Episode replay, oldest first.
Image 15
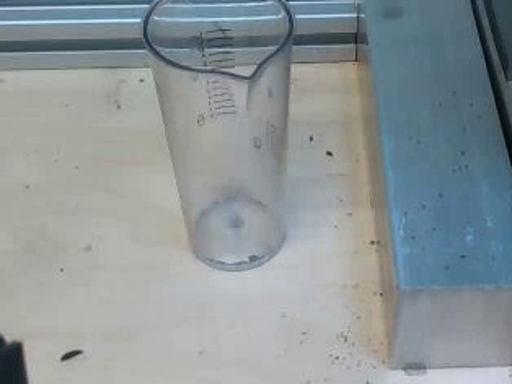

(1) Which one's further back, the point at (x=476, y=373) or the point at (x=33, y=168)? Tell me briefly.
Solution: The point at (x=33, y=168) sits farther back.
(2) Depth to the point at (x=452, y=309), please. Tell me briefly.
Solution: It's about 0.344 metres away.
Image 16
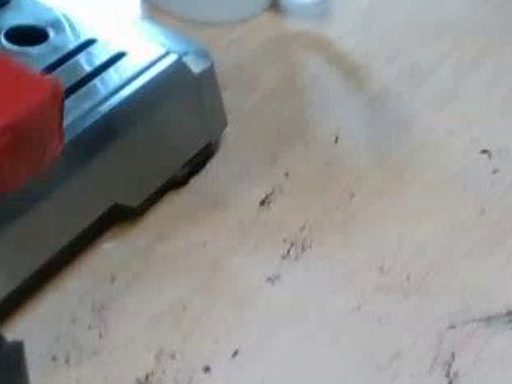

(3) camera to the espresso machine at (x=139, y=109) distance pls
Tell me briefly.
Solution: Roughly 0.407 metres from the viewpoint.
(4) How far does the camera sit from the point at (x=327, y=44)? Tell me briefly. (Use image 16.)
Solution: Around 0.551 metres.
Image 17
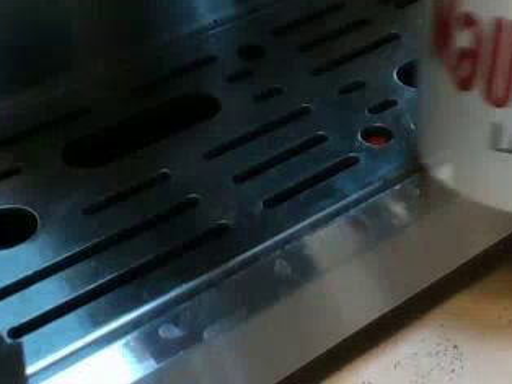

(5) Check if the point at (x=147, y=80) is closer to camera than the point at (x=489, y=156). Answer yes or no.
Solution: no
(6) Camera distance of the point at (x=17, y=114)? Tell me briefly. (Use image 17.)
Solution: Roughly 0.327 metres from the viewpoint.
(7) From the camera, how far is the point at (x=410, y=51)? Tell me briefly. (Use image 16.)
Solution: 0.554 metres, roughly.
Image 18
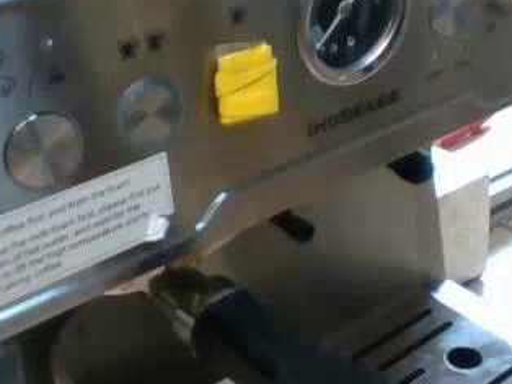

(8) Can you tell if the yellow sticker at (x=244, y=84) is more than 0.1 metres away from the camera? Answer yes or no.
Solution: yes
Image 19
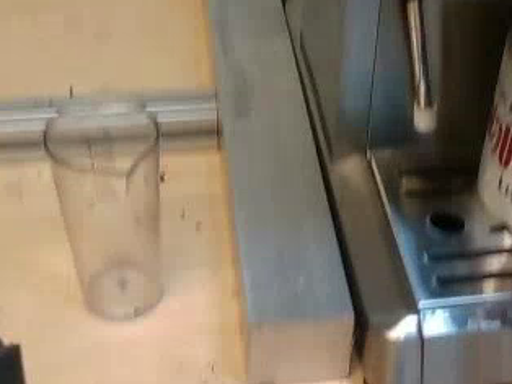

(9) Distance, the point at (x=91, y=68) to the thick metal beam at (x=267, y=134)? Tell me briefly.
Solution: 0.179 metres or so.
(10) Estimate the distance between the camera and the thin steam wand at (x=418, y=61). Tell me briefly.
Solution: Approximately 0.489 metres.
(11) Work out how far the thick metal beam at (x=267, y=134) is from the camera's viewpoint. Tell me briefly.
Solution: 0.554 metres.
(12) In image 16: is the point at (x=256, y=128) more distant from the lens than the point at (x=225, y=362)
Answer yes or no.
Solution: yes
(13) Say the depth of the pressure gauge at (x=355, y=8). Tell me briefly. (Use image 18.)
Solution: 0.296 metres.
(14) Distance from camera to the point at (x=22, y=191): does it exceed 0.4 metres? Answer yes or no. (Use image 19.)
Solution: yes
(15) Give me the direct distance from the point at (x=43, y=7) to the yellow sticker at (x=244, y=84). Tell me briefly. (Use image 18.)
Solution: Looks like 0.062 metres.
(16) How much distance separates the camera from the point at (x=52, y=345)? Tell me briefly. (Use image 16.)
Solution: 0.379 metres from the camera.
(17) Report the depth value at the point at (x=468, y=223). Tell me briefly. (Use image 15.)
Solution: The camera is 0.354 metres from the point at (x=468, y=223).
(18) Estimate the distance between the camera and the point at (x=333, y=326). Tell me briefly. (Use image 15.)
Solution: Maybe 0.387 metres.
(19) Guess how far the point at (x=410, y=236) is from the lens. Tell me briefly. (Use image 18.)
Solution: It's 0.519 metres away.
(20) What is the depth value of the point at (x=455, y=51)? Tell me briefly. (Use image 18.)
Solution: Depth: 0.328 metres.
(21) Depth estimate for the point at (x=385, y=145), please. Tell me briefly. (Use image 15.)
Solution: 0.383 metres, roughly.
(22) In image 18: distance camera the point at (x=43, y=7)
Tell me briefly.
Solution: The camera is 0.230 metres from the point at (x=43, y=7).
